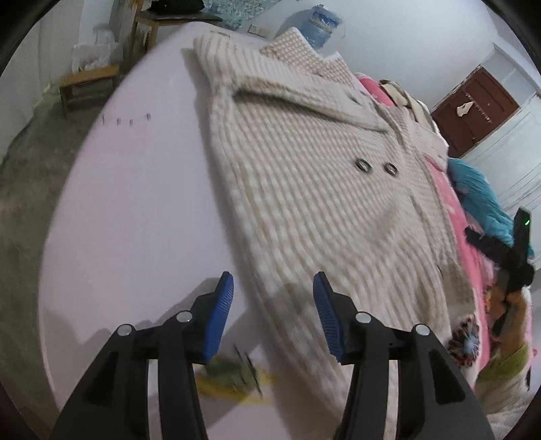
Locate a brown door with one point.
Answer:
[473,108]

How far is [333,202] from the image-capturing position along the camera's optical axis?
0.611ft

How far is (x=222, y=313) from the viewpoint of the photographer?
0.087 metres

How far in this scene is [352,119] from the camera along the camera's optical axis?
279mm

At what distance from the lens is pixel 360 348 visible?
0.062 m

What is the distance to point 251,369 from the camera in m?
0.104

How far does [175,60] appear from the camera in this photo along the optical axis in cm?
20.3

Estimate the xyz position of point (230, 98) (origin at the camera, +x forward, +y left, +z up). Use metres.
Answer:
(0.179, 0.040, 0.131)

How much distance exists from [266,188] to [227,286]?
89 millimetres

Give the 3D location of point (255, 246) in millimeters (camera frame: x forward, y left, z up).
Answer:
(137, 10, -12)

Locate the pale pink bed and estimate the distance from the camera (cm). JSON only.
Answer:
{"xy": [135, 176], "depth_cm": 12.8}

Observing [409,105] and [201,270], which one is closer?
[201,270]

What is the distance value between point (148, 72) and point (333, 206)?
0.277m

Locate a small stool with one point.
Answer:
[89, 84]

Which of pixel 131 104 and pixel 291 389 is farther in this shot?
pixel 131 104

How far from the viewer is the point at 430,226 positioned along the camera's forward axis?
0.284 metres

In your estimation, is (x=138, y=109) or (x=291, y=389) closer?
(x=291, y=389)

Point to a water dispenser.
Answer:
(319, 20)

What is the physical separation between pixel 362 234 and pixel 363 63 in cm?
202.6

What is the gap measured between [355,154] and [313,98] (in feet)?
0.308

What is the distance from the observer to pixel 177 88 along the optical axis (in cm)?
17.8
